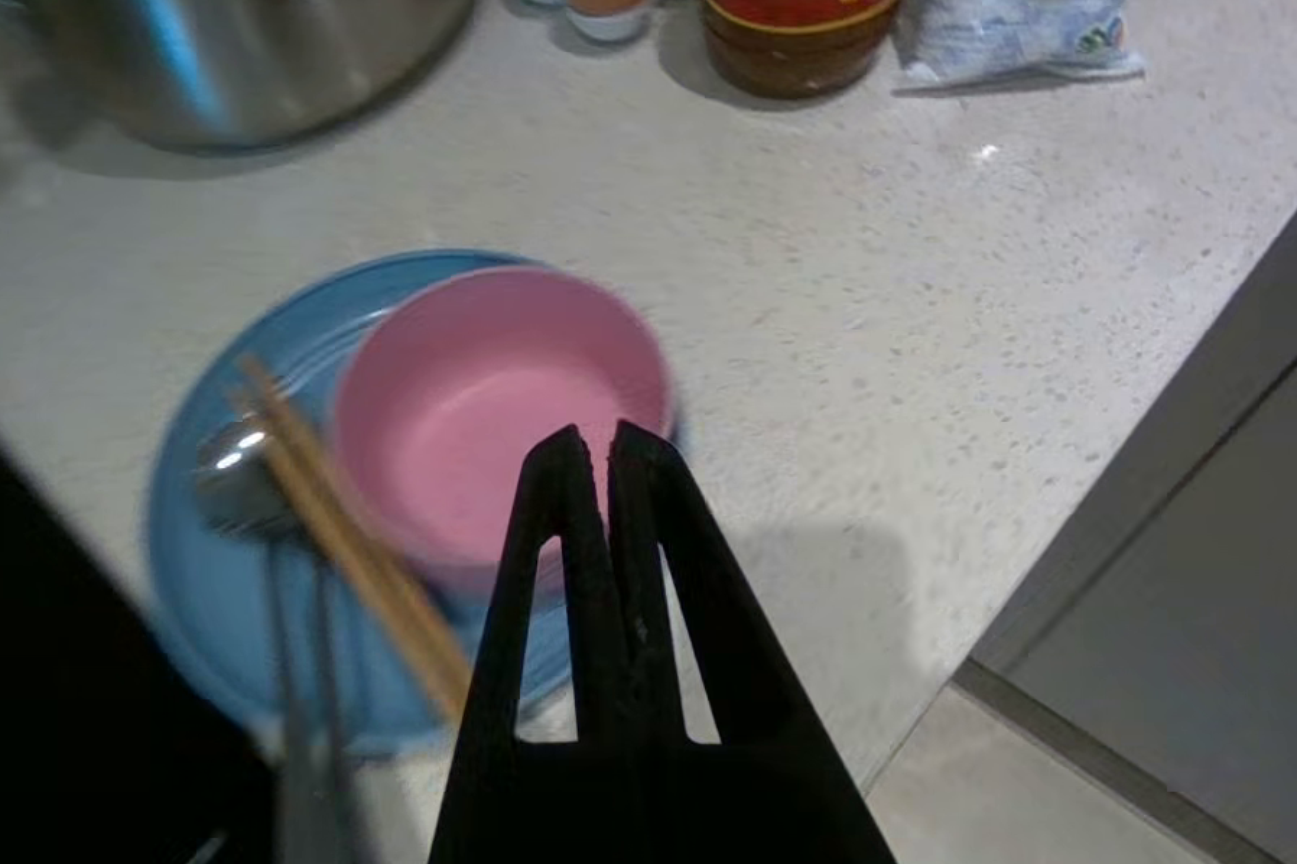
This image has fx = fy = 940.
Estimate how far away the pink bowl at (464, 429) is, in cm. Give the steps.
Actual size ≈ 10.9 cm
Edges: (364, 516), (617, 298)
Size in pixels = sqrt((617 - 364)^2 + (516 - 298)^2) = 334 px
Distance = focal length * actual size / size in pixels = 940 * 10.9 / 334 = 30.7 cm
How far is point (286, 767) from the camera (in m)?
0.294
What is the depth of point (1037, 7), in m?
0.386
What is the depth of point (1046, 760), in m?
1.062
